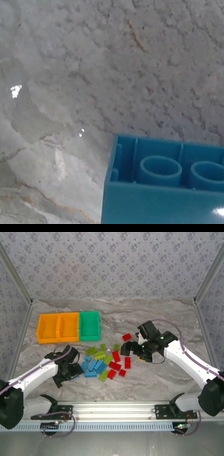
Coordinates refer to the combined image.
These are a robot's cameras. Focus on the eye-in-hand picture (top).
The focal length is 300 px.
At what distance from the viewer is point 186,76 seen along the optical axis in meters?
0.10

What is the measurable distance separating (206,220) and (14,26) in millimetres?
80

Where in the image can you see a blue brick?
(213, 209)

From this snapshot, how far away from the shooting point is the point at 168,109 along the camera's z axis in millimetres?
99

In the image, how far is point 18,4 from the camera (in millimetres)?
94

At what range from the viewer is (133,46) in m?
0.09

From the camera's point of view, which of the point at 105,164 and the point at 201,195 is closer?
the point at 201,195

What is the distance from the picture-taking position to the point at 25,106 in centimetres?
10.4

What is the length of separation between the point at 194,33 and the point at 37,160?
7.0 centimetres

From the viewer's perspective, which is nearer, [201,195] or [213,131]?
[201,195]

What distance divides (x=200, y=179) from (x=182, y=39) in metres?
0.04

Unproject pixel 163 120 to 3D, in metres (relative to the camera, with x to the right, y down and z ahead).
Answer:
(0.018, 0.003, 0.101)

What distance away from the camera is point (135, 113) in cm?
10.1

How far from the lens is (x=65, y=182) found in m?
0.11

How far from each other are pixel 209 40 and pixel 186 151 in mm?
36

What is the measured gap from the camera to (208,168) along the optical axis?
0.09 meters

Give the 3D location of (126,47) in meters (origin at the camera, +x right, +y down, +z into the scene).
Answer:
(0.005, -0.020, 0.094)
